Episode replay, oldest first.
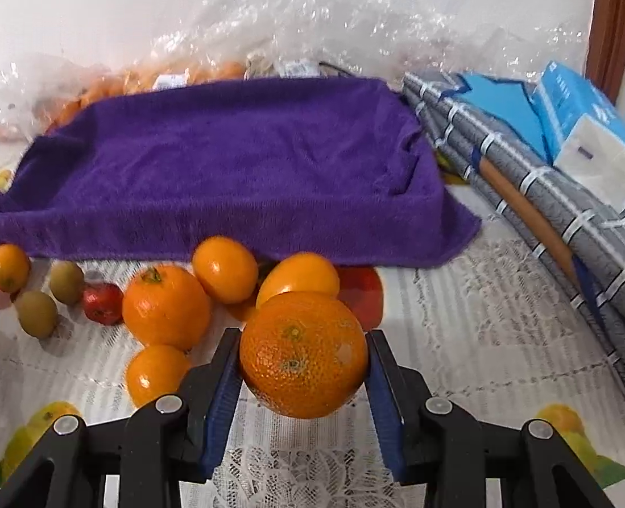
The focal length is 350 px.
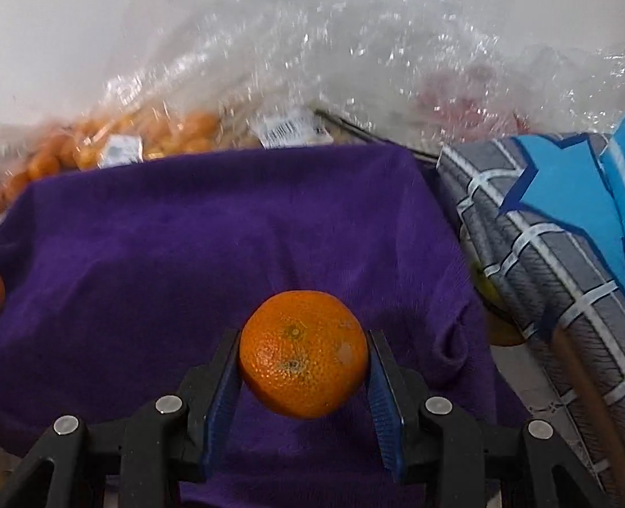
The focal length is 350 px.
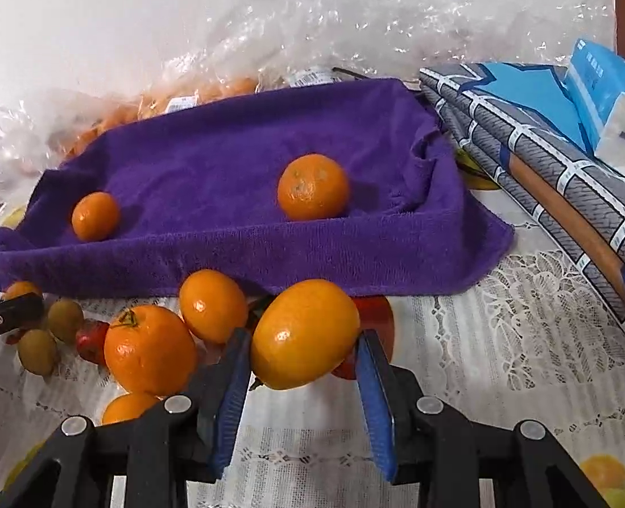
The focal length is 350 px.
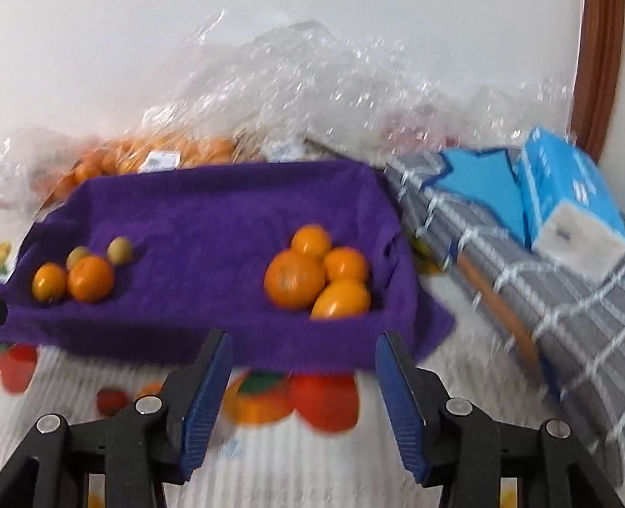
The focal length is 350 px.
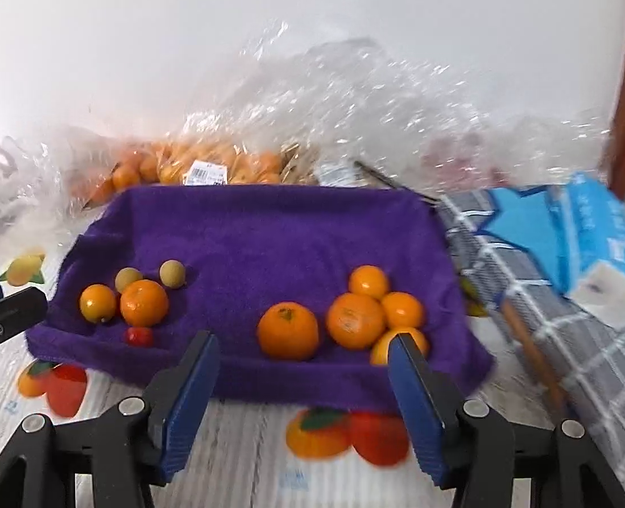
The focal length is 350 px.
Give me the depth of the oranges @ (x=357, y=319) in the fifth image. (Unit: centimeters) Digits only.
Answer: 24.0
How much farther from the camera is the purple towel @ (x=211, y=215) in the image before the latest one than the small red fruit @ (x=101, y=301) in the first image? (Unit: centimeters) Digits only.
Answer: 17.7
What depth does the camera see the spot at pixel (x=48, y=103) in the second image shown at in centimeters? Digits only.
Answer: 33.0
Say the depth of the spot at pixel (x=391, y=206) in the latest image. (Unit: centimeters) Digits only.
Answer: 35.2
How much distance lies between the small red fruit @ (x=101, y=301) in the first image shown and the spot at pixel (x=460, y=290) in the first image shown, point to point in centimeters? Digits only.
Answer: 19.5
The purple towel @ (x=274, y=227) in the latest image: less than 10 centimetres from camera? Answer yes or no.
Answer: no
